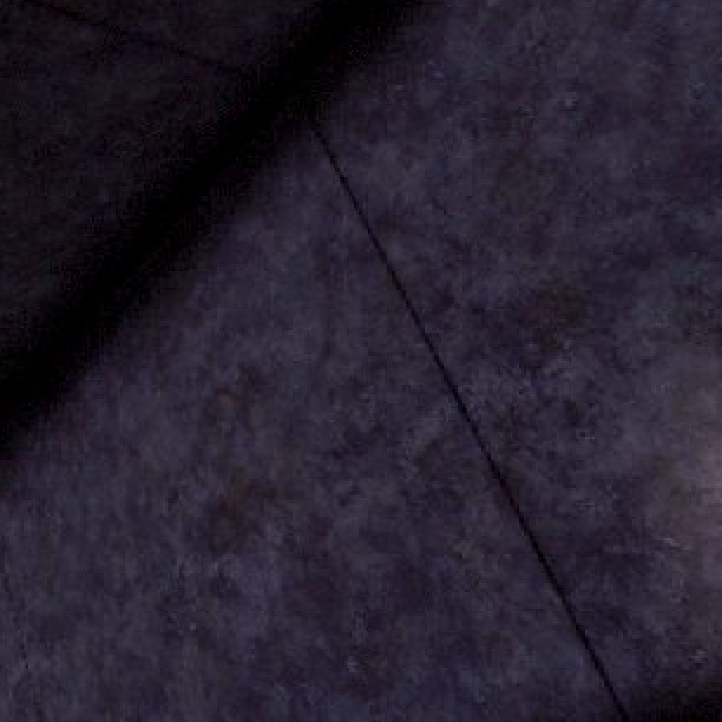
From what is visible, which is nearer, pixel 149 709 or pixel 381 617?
pixel 381 617

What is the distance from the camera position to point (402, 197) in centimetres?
320

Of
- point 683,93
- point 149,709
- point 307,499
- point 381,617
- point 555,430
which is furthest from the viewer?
point 149,709

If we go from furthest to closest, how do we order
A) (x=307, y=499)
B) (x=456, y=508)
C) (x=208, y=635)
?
(x=208, y=635) → (x=307, y=499) → (x=456, y=508)

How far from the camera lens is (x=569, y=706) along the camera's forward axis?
2.85 m

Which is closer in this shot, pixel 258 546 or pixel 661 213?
pixel 661 213

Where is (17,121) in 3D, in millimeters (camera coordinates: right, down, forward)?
(-1412, -982, 2879)

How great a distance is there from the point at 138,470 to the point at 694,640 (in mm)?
2942

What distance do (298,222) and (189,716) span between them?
2722 mm

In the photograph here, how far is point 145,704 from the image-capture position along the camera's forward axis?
435 cm

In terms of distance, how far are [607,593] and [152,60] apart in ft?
8.60

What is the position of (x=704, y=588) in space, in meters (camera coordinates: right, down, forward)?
(1.05, 0.71, 2.58)

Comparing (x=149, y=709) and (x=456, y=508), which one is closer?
(x=456, y=508)

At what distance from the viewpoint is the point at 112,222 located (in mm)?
3795

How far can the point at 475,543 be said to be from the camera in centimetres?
305

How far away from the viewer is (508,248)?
2.93m

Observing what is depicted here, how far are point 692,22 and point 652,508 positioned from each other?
157 centimetres

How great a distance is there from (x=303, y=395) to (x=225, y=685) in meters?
1.62

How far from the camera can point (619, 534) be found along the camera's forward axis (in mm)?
2730

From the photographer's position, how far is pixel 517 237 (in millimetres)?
2905

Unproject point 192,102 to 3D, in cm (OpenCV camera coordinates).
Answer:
(-77, -116, 327)

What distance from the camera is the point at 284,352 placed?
11.9 ft

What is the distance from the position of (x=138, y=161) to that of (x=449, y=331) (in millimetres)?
1674
